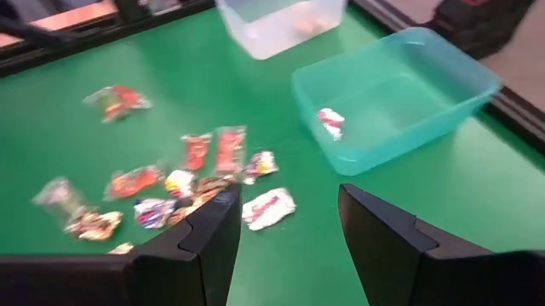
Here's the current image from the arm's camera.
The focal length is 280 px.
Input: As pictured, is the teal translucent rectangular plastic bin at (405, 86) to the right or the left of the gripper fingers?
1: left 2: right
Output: 2
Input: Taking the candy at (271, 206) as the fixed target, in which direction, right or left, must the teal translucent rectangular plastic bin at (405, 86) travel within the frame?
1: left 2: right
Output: 1
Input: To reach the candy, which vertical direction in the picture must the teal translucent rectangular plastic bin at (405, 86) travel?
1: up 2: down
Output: 2
